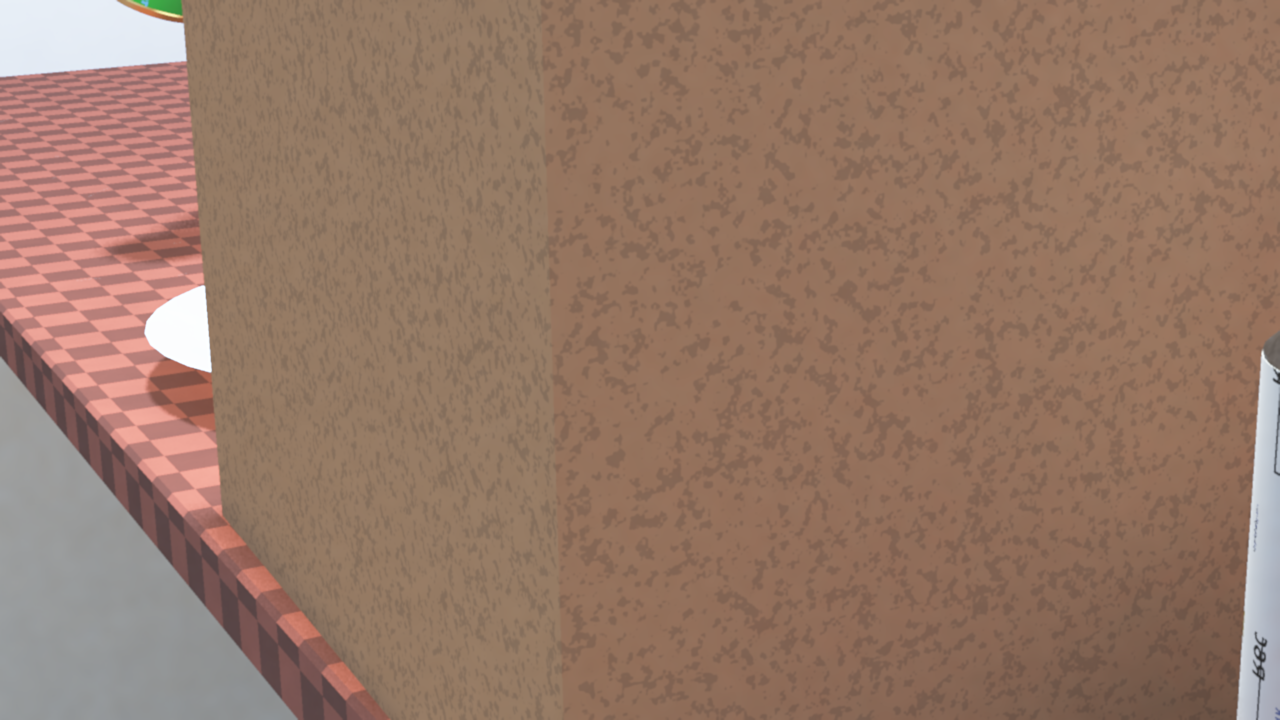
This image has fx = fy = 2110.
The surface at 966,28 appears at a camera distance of 454mm.
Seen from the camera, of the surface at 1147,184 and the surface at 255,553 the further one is the surface at 255,553.
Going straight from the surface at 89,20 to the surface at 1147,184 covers 1385mm.
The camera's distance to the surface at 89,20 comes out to 1727mm.
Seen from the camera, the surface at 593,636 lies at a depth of 452mm.
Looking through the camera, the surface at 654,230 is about 434mm away.
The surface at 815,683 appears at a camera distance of 481mm.
